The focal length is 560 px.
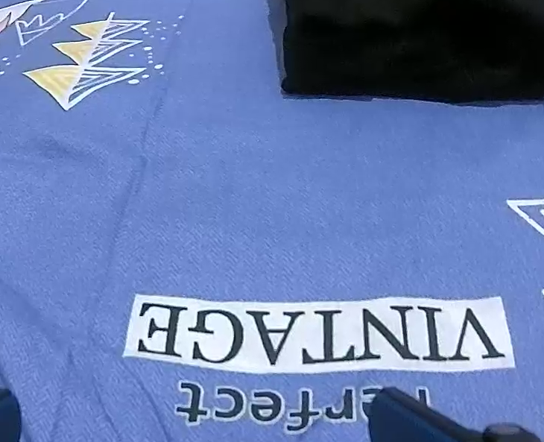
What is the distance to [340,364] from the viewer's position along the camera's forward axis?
0.701ft

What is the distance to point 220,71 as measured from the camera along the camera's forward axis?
14.14 inches

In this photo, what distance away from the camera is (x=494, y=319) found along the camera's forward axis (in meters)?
0.223

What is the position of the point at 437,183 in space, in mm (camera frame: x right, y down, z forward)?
(85, -20, 278)

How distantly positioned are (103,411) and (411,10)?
0.843 ft

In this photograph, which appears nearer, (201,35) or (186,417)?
(186,417)

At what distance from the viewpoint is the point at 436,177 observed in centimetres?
28.1

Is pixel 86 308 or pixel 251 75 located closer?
pixel 86 308

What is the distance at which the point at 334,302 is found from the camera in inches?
9.19

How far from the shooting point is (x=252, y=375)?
8.36 inches

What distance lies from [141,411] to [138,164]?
0.473 ft

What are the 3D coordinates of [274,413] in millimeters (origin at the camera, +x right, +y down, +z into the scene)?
(2, 72, 201)

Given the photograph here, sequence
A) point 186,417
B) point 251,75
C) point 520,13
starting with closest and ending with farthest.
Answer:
1. point 186,417
2. point 520,13
3. point 251,75

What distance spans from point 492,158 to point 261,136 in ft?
0.425

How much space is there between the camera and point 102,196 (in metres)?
0.284

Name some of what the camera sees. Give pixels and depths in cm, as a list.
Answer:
- blue patterned bedsheet (174,178): 29.0 cm

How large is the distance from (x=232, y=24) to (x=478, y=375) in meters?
0.309

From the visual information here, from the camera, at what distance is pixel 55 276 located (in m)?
0.249
